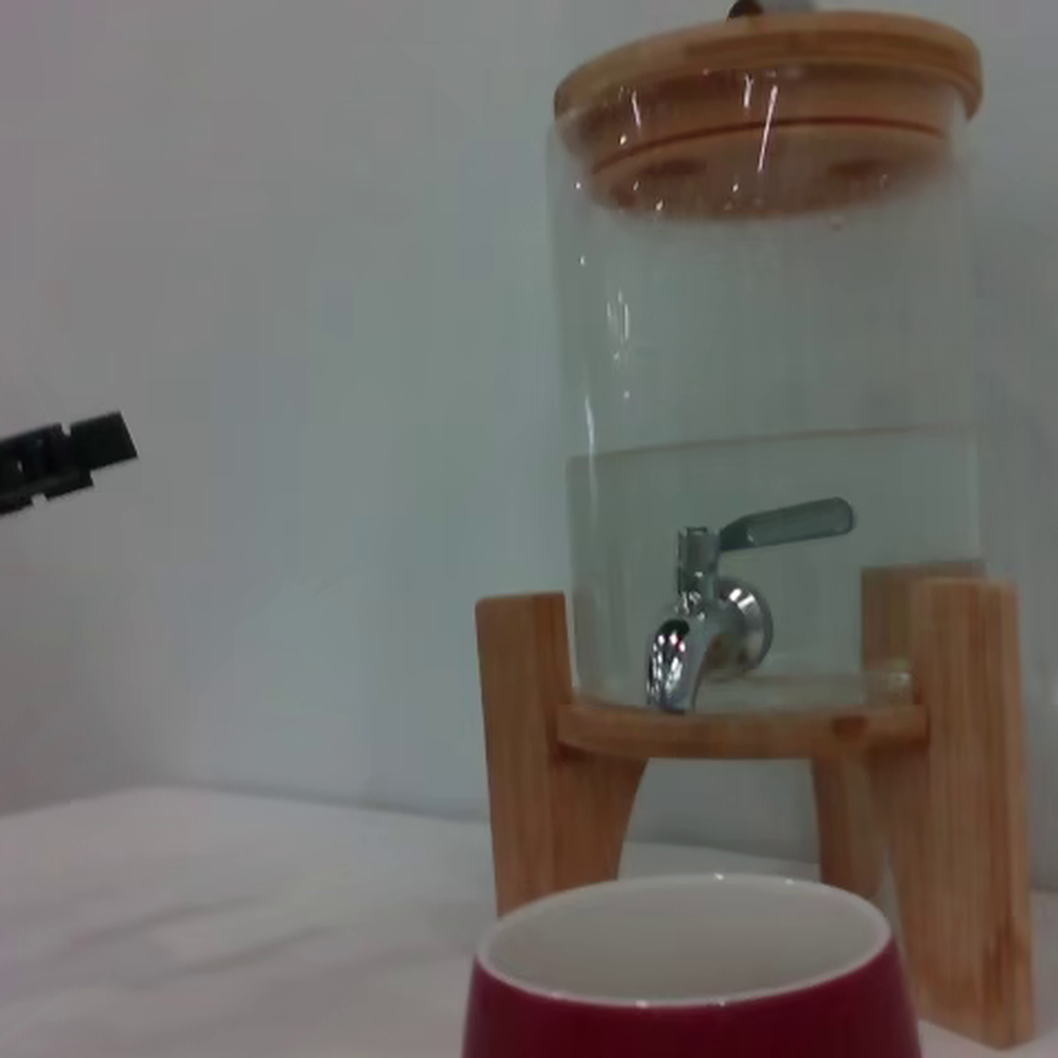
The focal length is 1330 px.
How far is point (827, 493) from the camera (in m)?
0.433
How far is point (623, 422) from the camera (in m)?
0.457
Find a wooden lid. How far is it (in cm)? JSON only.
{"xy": [767, 98], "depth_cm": 42.3}
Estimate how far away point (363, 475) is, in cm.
80.0
